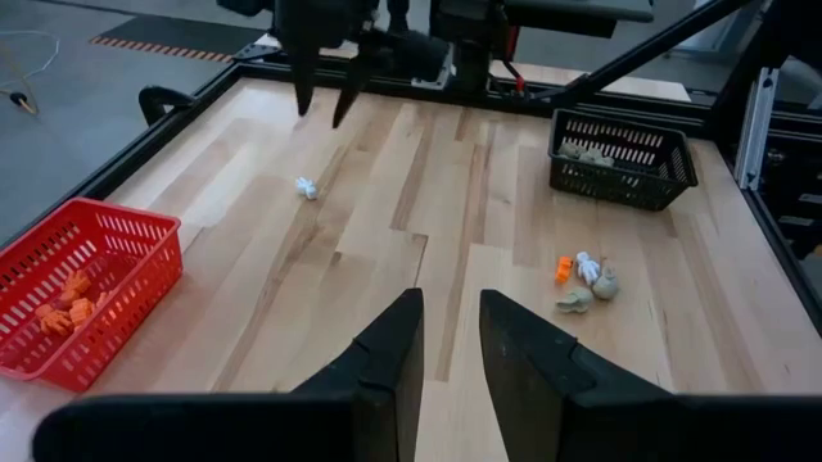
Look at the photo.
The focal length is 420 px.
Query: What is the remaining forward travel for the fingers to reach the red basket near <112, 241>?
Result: 0.266 meters.
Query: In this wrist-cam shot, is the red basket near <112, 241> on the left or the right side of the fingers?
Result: Left.
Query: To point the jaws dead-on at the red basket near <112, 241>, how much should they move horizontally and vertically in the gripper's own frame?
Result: Left 0.297 meters / down 0.084 meters.
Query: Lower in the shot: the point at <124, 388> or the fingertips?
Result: The point at <124, 388>.
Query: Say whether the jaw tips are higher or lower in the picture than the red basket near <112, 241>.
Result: Lower.
